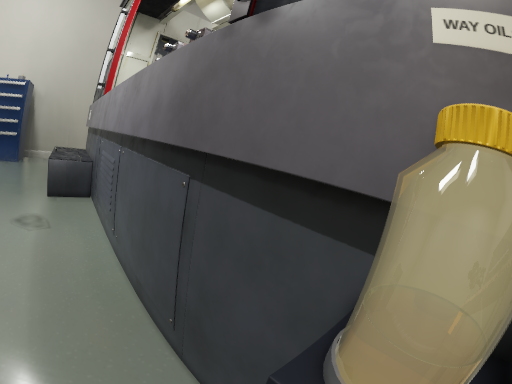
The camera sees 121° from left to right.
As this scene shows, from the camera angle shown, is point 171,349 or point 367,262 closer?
point 367,262

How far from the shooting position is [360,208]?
21.6 centimetres

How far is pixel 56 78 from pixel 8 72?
76.9cm

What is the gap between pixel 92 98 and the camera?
2693 mm

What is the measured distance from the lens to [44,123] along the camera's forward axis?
7.514 feet

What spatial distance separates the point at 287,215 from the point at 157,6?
2.669 metres

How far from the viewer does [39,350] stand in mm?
317

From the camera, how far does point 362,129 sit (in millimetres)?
186

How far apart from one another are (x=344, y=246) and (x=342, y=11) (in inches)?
9.60

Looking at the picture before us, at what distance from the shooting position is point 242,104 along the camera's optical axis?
29.3cm

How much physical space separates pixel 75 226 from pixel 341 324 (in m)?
1.298

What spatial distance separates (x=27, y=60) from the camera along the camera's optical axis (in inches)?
71.78

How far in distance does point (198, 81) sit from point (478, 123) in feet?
1.294

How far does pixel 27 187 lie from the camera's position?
4.142ft

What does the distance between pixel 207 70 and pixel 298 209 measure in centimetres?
26.8

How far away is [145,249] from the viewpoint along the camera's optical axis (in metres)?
0.593

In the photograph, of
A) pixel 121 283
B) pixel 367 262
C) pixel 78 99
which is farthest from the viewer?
pixel 78 99

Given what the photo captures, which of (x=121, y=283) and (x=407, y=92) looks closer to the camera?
(x=407, y=92)

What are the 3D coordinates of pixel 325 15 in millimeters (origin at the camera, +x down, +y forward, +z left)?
(-191, 206, -75)

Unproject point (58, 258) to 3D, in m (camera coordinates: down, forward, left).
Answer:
(0.258, 0.699, 0.767)

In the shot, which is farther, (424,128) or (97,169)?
(97,169)

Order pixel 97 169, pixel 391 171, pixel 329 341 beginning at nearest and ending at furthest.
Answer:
pixel 329 341
pixel 391 171
pixel 97 169

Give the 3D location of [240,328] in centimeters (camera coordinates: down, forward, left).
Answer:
(20.8, 32.9, 2.4)
